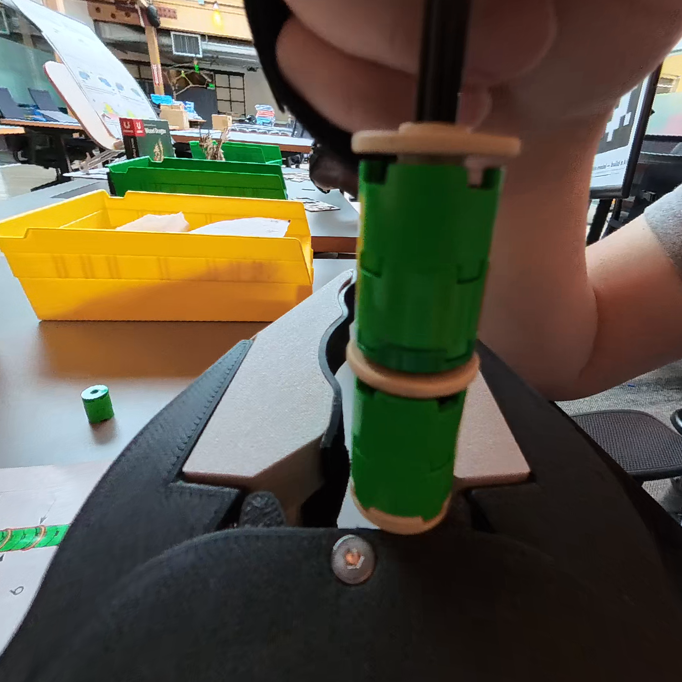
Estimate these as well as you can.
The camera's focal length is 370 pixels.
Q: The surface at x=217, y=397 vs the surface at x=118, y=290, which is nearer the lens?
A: The surface at x=217, y=397
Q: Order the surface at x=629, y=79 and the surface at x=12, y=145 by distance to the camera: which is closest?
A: The surface at x=629, y=79
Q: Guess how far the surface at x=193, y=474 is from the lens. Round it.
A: 7 cm
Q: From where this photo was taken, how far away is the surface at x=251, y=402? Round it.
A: 8 cm
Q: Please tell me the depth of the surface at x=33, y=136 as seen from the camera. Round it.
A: 337 cm
